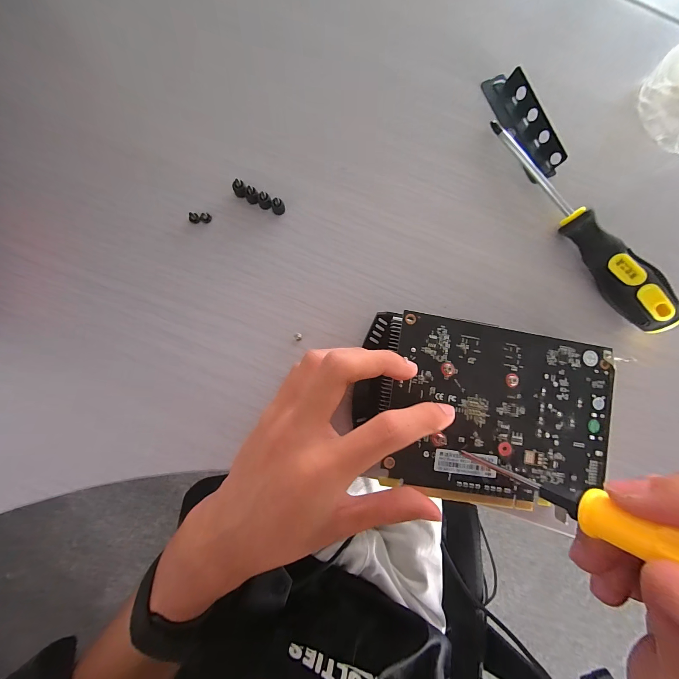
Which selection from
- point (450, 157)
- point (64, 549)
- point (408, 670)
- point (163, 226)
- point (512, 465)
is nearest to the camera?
point (512, 465)

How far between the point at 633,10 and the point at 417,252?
0.981 feet

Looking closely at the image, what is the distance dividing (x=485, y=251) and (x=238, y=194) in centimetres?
19.4

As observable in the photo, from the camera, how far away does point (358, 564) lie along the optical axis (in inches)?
12.50

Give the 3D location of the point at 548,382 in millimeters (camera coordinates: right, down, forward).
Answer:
(135, 28, 190)

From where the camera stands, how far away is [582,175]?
25.0 cm

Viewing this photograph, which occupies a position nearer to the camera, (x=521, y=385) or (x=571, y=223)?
(x=521, y=385)

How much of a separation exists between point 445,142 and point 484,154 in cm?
3.3

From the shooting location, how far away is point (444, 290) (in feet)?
0.745

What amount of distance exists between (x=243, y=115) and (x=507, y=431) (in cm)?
29.9

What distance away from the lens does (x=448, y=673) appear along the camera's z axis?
0.333 metres

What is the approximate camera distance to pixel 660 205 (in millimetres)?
250

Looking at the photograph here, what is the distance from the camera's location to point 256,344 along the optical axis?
0.211m

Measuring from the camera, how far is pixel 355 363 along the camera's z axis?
150mm

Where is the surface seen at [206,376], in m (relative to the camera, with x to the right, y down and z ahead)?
(-0.096, 0.026, 0.211)

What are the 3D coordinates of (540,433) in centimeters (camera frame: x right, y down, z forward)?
(12.7, 5.9, 18.6)

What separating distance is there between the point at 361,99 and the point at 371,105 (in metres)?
0.010

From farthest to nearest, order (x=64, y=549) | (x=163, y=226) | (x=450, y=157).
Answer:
(x=64, y=549), (x=450, y=157), (x=163, y=226)

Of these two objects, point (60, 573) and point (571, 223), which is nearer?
point (571, 223)

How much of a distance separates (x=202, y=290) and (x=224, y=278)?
0.060 feet

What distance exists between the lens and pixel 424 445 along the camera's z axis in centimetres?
17.9

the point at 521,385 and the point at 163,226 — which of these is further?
the point at 163,226

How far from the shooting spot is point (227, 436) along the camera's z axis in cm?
20.5
